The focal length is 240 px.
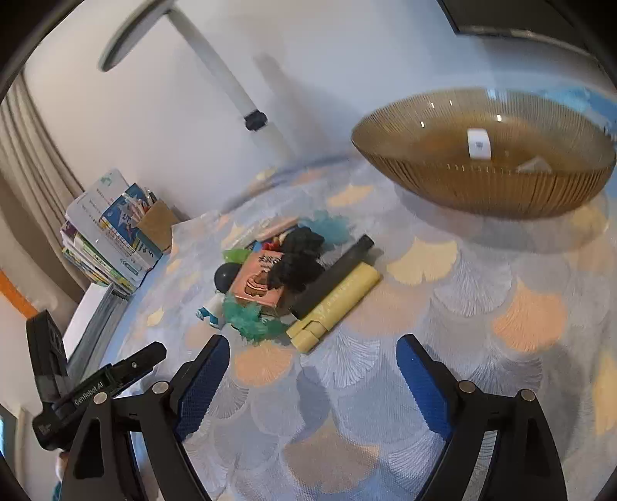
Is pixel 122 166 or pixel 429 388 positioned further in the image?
pixel 122 166

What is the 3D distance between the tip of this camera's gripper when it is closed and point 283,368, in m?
0.049

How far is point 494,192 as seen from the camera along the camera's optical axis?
92 mm

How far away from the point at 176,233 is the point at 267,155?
313 mm

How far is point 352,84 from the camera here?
0.308m

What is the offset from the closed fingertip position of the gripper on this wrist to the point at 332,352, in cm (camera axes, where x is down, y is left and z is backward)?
(1.7, -1.3, -2.1)

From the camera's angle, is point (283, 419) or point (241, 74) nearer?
point (283, 419)

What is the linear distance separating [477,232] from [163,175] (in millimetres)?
645

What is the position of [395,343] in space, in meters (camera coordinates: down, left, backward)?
(0.043, -0.051, -0.133)

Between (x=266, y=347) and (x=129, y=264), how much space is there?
54.0cm

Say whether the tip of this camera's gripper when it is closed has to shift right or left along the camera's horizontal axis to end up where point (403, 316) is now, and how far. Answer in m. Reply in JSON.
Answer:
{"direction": "right", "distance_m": 0.058}

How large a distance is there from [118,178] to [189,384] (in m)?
0.714

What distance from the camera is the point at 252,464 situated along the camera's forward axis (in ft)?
0.372

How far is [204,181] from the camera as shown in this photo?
1.616 ft

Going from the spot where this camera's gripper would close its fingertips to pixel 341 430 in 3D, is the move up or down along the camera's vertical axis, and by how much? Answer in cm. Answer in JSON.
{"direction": "down", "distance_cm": 5.2}

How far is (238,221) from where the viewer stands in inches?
14.23

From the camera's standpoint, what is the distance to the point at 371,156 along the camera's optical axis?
5.73 inches

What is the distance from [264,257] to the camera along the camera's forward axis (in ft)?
0.706

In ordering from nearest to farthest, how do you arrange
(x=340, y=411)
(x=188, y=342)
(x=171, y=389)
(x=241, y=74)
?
(x=171, y=389)
(x=340, y=411)
(x=188, y=342)
(x=241, y=74)

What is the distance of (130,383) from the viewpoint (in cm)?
14.1

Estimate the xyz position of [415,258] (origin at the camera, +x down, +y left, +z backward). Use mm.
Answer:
(-10, -79, -167)

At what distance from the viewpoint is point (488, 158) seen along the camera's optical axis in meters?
0.183

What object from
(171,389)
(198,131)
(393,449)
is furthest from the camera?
(198,131)

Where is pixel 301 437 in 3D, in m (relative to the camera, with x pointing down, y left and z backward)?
(0.100, 0.006, -0.117)

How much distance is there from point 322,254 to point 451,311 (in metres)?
0.130

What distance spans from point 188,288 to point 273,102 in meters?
0.354

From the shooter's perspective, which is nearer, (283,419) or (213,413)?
(283,419)
